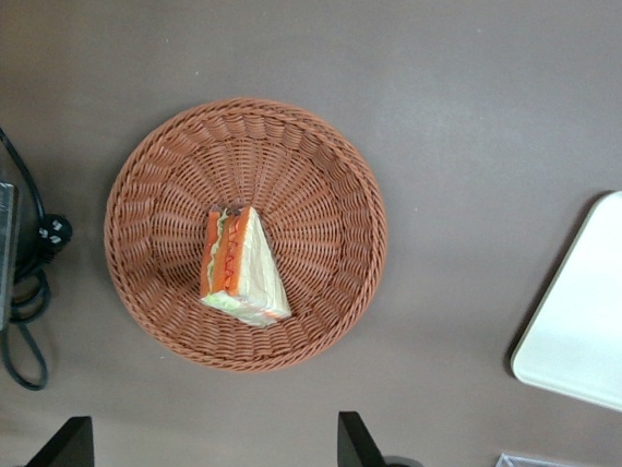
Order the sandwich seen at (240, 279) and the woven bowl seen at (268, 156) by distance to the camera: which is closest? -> It looks like the sandwich is nearer.
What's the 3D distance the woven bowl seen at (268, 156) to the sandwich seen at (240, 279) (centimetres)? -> Around 15.0cm, point to point.
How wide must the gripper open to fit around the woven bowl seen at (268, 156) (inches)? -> The woven bowl seen at (268, 156): about 11.3in.
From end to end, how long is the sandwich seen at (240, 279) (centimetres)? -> 12.8cm.
